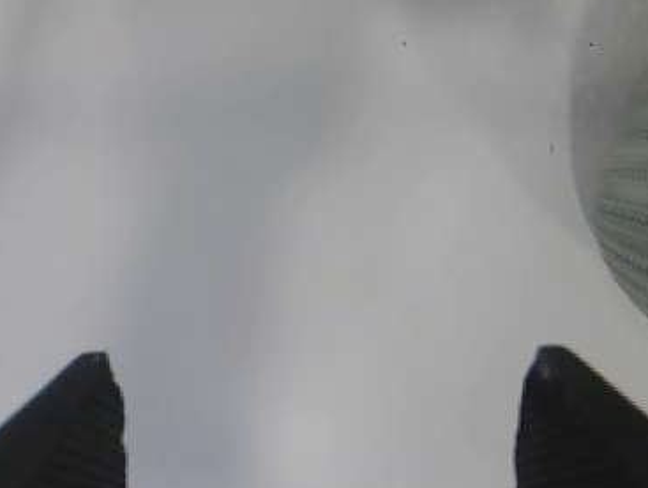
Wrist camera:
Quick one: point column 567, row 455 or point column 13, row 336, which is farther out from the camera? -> That's point column 13, row 336.
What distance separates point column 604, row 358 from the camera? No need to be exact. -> 29 cm.
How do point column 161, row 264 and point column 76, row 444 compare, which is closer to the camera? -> Looks like point column 76, row 444.
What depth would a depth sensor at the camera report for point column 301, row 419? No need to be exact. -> That's 29 cm.
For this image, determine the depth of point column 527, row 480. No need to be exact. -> About 12 cm.
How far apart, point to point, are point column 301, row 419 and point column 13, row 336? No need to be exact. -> approx 10 cm
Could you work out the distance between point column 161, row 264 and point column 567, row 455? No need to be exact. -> Roughly 20 cm in a straight line.
